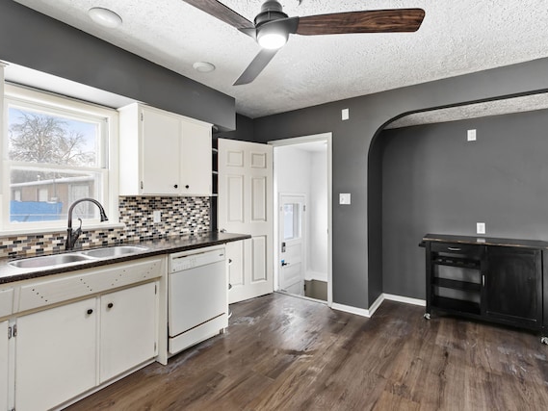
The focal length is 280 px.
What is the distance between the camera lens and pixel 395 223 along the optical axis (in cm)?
399

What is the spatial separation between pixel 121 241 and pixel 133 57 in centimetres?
162

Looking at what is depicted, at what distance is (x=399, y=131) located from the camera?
12.9 feet

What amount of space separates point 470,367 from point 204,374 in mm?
2131

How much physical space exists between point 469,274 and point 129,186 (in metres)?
3.90

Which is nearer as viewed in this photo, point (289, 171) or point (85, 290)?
point (85, 290)

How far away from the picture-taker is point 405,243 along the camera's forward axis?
12.8 feet

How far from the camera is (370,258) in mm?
3429

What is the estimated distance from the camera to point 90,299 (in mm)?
1845

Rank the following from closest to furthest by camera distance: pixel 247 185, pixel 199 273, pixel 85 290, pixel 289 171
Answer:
pixel 85 290
pixel 199 273
pixel 247 185
pixel 289 171

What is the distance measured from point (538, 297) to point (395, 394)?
1.94 meters

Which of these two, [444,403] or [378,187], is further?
[378,187]

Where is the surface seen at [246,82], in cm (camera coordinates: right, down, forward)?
(-21, -90, 208)

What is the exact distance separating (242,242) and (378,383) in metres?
2.15

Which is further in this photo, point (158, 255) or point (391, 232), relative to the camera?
point (391, 232)

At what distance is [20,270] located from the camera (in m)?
1.56

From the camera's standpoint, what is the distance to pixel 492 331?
2.99 meters

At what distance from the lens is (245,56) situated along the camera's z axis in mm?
2447

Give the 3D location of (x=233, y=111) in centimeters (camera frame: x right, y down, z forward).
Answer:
(-48, -113, 338)

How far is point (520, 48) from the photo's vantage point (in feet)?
7.52

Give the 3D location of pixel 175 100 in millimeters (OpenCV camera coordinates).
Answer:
(-955, -1019, 2736)

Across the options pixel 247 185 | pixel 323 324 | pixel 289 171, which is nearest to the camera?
pixel 323 324

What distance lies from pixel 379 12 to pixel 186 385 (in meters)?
2.58
